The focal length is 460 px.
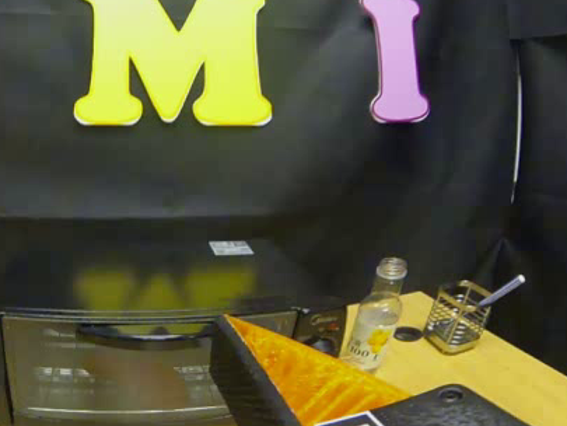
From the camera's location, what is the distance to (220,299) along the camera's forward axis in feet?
1.280

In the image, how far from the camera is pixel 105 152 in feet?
2.083

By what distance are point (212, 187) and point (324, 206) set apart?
0.216 m

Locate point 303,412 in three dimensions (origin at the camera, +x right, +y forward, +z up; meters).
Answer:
(0.009, 0.099, -0.054)

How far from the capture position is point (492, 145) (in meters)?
0.979

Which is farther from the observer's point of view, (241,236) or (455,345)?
(241,236)

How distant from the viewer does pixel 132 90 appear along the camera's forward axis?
2.118 ft

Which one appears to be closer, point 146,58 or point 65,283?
point 65,283

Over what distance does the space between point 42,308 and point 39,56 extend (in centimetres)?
47.5

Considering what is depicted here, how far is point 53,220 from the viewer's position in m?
0.611

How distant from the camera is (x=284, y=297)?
1.336 feet

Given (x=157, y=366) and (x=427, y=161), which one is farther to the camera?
(x=427, y=161)

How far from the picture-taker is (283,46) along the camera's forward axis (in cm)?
73.4

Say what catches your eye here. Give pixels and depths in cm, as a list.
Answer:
- dark curved handle (139, 334): 32.4 cm

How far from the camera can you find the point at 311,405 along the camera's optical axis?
0.102 m

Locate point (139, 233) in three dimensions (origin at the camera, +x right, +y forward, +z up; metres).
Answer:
(-0.222, 0.673, -0.039)

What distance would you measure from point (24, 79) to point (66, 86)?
0.224ft

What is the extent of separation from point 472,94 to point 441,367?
2.147 ft
